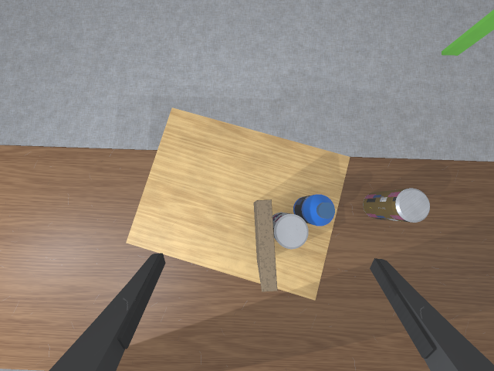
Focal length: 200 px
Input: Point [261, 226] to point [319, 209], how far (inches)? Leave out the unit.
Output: 4.9
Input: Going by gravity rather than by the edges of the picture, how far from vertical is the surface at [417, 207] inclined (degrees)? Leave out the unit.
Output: 90
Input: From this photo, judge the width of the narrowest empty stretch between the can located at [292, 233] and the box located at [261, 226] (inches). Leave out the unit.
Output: 0.3
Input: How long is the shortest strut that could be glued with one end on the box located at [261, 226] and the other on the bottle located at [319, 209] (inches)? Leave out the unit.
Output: 2.9
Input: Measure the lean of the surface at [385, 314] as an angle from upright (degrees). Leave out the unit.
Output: 90
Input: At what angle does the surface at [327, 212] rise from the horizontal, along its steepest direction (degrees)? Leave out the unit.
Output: 0
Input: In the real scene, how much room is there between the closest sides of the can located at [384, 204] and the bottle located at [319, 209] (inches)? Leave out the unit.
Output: 4.3
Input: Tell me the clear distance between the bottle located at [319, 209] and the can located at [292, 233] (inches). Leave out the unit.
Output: 0.4
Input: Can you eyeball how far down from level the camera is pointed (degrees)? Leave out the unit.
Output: 84
